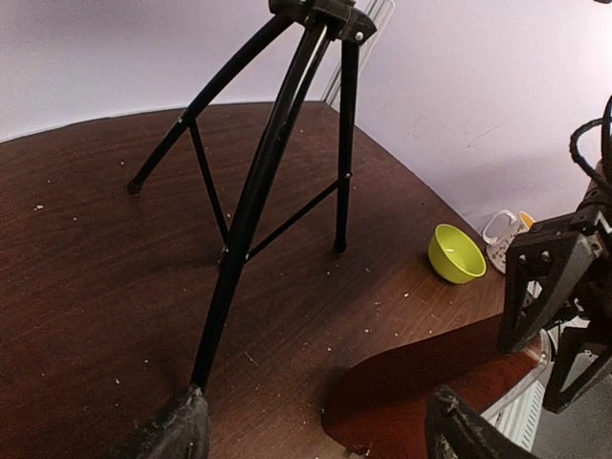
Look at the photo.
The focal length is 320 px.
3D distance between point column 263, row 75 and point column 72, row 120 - 42.6 cm
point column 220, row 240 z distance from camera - 38.2 cm
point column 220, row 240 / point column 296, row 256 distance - 10.0 cm
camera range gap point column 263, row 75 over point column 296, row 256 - 25.1 cm
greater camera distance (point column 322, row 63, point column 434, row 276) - Point column 322, row 63
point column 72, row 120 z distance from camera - 41.1 cm
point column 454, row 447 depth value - 7.1 cm
